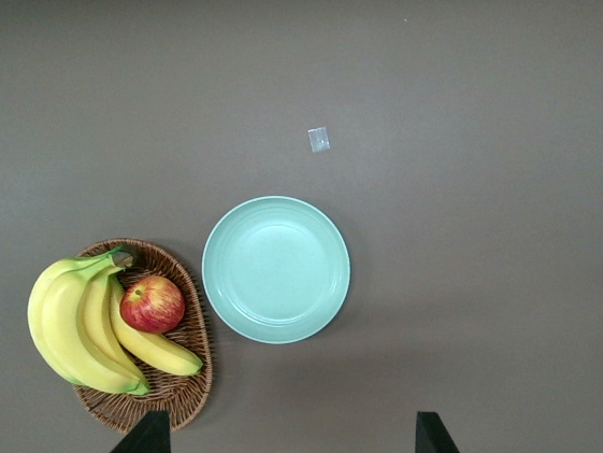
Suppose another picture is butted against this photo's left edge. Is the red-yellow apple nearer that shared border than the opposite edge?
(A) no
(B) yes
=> (B) yes
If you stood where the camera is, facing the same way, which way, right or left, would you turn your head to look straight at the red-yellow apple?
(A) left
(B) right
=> (A) left
